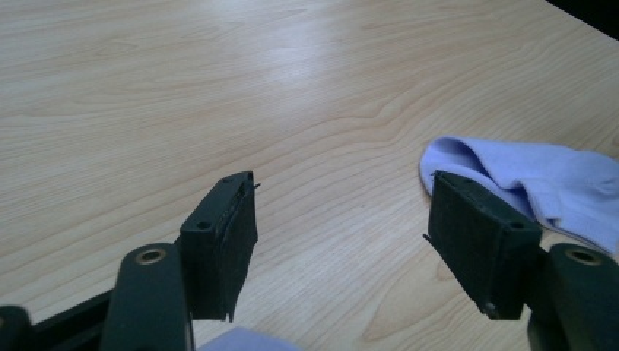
Quick one: depth of point (555,122) in centimeters? -> 26.7
Checking: how far is the sock @ (542,182) from my camera right now in centimeters? -> 20.4
What's the distance to point (197,28) from the camera position in centimeters? -> 29.2
Distance of point (272,40) from the lens in centimeters? -> 29.3
between point (228,37) and point (24,123) which is further from camera -> point (228,37)
What distance separates point (244,193) from the camera in centimeters? -> 9.2
